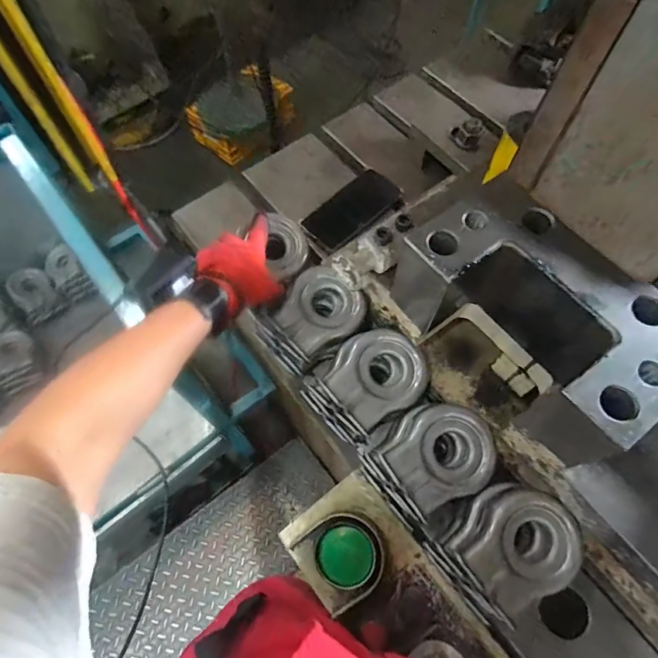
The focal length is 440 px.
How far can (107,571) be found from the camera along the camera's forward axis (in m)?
1.26

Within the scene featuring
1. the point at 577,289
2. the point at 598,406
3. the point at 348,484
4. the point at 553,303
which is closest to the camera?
the point at 598,406

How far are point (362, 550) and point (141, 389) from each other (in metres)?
0.36

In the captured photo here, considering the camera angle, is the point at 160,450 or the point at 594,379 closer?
the point at 594,379

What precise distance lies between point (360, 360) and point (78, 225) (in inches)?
21.75

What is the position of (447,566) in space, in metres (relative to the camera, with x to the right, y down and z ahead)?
(0.123, 0.249, 0.458)

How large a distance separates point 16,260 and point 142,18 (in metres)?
1.35

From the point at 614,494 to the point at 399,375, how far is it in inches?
9.30

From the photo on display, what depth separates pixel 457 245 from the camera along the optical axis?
39.8 cm

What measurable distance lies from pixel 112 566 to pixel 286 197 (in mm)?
1212

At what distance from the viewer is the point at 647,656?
0.45 m

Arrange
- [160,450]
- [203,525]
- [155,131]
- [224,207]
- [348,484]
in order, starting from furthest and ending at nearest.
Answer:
[155,131] > [203,525] > [160,450] > [224,207] > [348,484]

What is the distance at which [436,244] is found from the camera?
401 mm

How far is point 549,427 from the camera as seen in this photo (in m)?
0.49

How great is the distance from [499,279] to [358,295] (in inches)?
6.59

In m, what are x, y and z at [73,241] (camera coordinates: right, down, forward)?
(-0.427, -0.146, 0.727)

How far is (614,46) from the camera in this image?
191 mm

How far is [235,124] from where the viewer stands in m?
2.05

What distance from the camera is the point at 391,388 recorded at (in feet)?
1.71

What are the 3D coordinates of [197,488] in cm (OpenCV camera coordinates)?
(-41.0, 49.9, 134.0)

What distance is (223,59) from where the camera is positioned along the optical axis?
215.3cm

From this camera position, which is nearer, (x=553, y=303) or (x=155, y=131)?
(x=553, y=303)

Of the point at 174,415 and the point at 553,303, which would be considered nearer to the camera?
the point at 553,303
